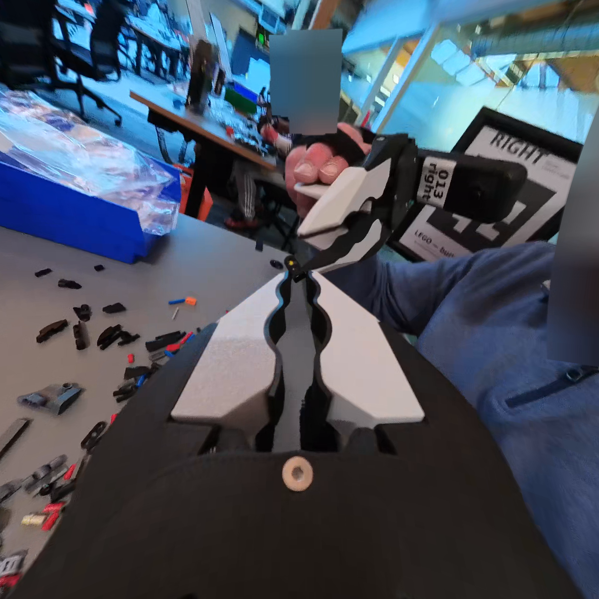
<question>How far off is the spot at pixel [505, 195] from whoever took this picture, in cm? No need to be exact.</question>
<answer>In camera coordinates, the spot at pixel [505, 195] has a depth of 19 cm.</answer>
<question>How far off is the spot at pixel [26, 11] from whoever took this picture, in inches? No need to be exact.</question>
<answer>Along the camera's viewing axis, the spot at pixel [26, 11] is 55 in out.</answer>
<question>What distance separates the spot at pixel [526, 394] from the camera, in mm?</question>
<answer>The distance from the camera to the spot at pixel [526, 394] is 279 mm.</answer>
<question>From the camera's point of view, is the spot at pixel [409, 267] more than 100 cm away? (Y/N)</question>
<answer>N</answer>
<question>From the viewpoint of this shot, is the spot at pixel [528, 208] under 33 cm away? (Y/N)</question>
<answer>N</answer>
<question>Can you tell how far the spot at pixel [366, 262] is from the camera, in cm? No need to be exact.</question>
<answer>In camera coordinates, the spot at pixel [366, 262] has a depth of 45 cm.</answer>
